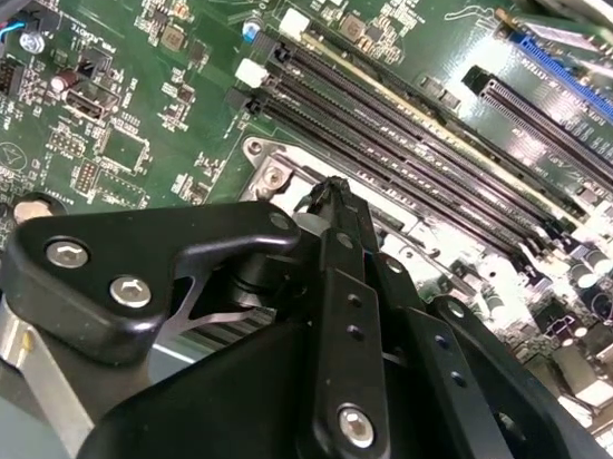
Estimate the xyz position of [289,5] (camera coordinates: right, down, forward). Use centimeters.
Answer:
(-0.6, -7.8, 15.4)

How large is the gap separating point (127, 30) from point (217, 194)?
7.0cm

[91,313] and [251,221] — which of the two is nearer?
[91,313]

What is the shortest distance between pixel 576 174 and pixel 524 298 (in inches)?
2.64

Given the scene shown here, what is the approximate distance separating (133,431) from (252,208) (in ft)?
0.221

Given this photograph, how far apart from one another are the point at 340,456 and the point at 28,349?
0.055m

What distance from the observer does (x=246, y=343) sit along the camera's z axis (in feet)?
0.266

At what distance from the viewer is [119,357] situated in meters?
0.071

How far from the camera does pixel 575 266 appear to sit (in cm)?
20.7

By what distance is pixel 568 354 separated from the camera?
227 millimetres

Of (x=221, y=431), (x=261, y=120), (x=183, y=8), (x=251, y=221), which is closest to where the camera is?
(x=221, y=431)

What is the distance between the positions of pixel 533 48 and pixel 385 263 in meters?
0.092

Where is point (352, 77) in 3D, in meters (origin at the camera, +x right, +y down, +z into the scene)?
(0.017, -0.056, 0.163)

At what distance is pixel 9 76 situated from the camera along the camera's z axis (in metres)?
0.165

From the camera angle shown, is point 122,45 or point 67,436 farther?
point 122,45

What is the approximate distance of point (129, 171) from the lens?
7.42 inches

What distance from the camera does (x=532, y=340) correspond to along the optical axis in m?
0.233

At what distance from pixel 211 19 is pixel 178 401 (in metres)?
0.138

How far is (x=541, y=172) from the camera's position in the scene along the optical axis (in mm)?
184

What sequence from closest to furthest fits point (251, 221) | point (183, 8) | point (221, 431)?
point (221, 431) < point (251, 221) < point (183, 8)

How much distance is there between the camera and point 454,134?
6.85 inches

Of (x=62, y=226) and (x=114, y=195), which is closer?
(x=62, y=226)

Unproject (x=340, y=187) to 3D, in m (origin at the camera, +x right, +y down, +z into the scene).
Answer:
(0.012, -0.015, 0.158)
